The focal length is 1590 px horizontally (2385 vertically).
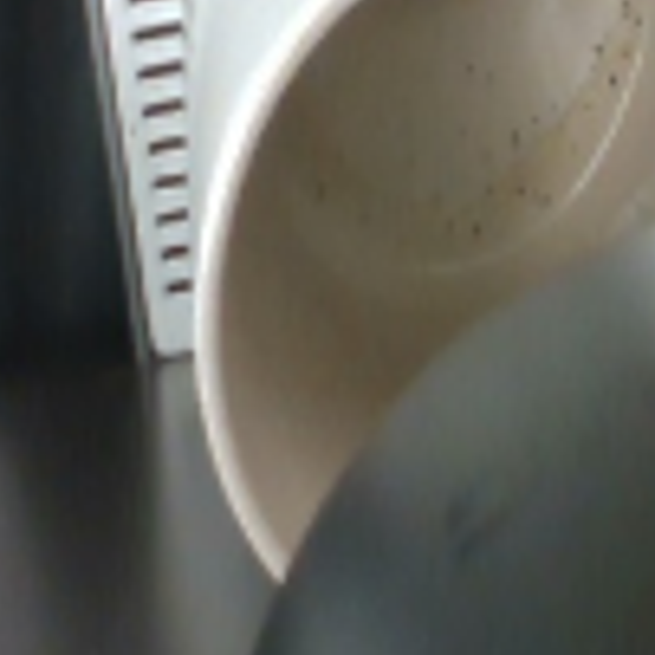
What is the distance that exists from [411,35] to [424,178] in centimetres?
2.0

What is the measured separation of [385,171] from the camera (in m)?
0.322

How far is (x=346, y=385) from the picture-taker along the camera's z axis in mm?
301

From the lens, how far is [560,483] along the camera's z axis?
12.4 centimetres

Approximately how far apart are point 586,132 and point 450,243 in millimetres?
32

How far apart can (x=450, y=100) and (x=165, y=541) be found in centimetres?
8.1

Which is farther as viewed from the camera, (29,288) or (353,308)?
(29,288)

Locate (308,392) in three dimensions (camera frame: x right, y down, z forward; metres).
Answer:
(-0.003, 0.008, 0.288)

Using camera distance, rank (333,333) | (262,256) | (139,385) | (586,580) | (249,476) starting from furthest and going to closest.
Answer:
1. (139,385)
2. (333,333)
3. (262,256)
4. (249,476)
5. (586,580)

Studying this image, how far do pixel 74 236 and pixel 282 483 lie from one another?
108 mm

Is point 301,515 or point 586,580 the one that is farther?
point 301,515

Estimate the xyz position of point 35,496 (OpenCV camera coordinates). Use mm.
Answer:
(-58, 22, 325)

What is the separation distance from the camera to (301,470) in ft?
0.890

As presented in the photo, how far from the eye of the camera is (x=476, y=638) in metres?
0.121

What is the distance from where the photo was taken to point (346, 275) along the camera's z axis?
1.047ft

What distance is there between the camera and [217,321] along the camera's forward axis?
0.239m

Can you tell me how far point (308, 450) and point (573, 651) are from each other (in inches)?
6.52

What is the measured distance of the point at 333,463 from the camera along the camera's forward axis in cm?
28.1

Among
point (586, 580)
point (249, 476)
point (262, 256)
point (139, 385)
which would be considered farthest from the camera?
point (139, 385)

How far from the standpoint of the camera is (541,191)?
1.060 ft

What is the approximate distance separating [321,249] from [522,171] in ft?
0.141

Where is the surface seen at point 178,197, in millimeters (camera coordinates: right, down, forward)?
(-31, -18, 332)

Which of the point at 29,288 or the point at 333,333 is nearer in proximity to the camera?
the point at 333,333
